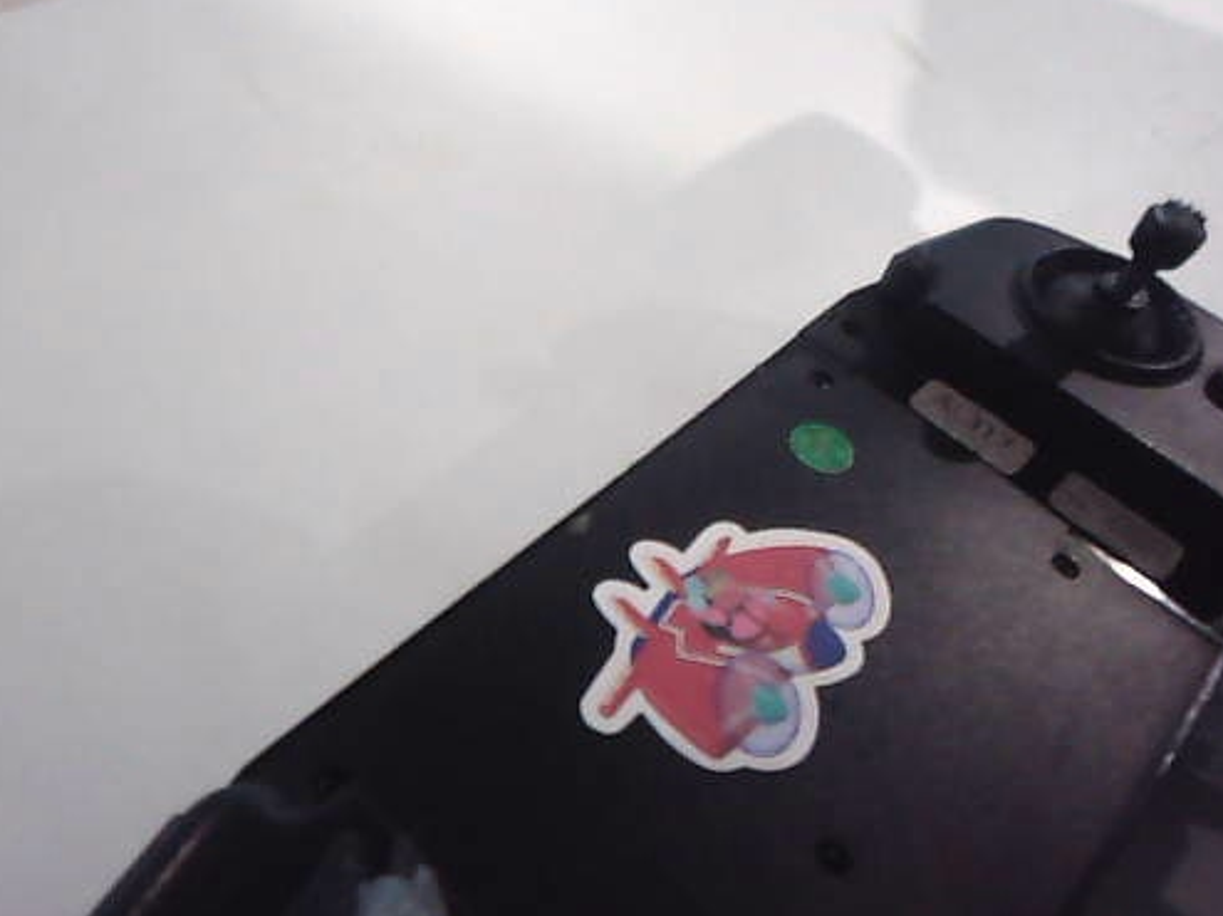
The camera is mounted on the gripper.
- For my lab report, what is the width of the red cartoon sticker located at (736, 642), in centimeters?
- Around 3.4 centimeters.
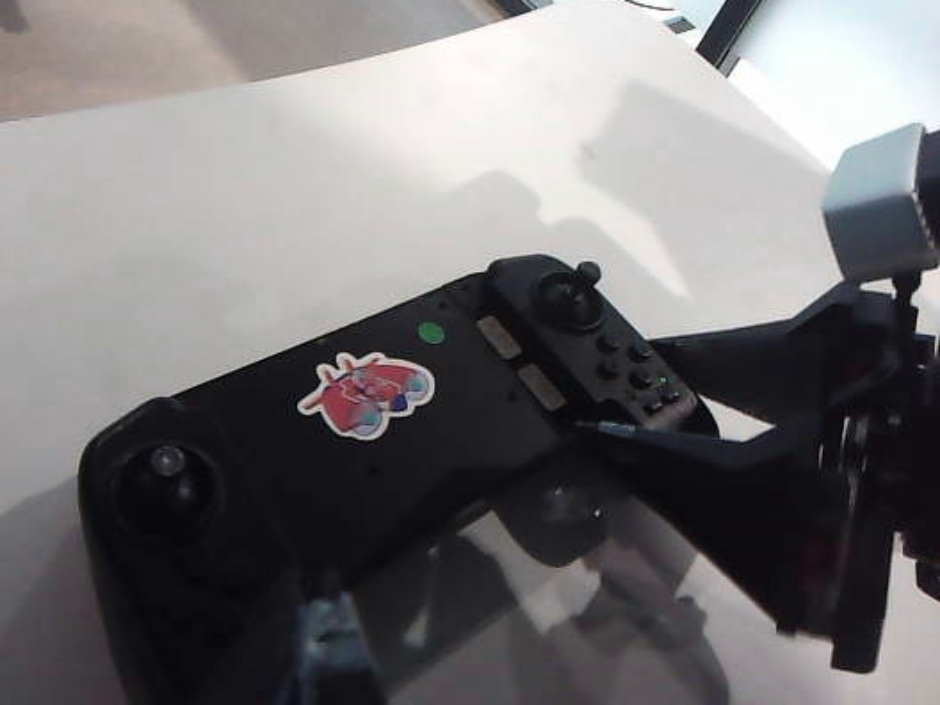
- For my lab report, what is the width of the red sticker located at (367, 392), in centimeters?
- Around 3.8 centimeters.
